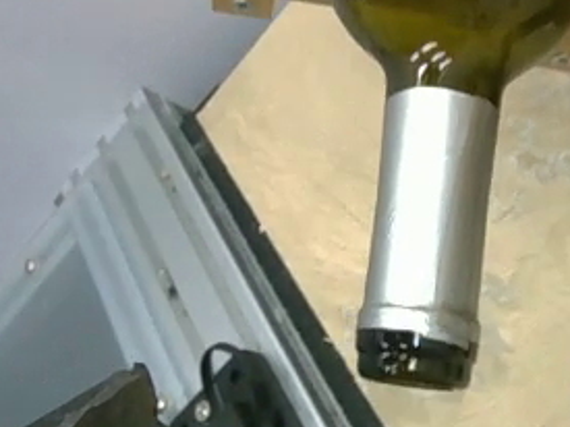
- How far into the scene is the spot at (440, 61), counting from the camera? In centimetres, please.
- I'd say 21.7 cm.
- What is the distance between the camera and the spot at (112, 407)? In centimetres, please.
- Depth: 12.5 cm.
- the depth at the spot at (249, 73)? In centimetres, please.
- Estimated at 52.2 cm.
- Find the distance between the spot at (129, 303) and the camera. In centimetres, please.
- It's 53.0 cm away.
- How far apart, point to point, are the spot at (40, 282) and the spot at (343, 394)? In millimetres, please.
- Somewhere around 257 mm.
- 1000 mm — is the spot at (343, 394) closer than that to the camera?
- yes
